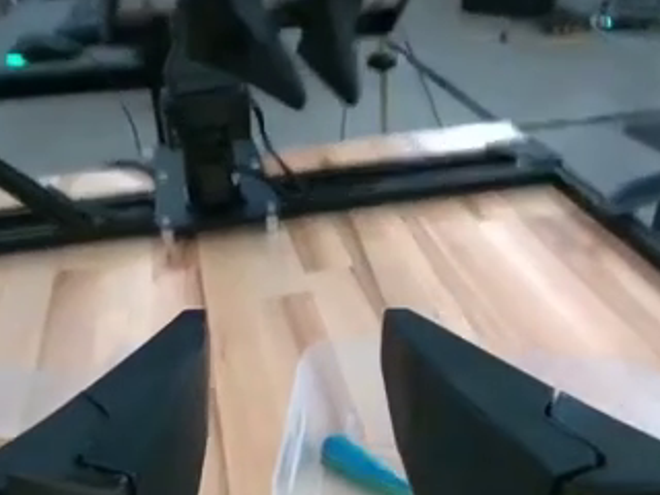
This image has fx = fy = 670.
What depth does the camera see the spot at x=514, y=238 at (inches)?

27.5 in.

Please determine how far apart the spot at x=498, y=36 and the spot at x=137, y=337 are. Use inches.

177.1 in.

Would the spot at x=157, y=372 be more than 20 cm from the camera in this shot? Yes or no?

No.

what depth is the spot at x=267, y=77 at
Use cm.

34.6 cm.

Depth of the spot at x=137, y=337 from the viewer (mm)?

555 mm.

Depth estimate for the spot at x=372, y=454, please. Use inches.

17.9 in.

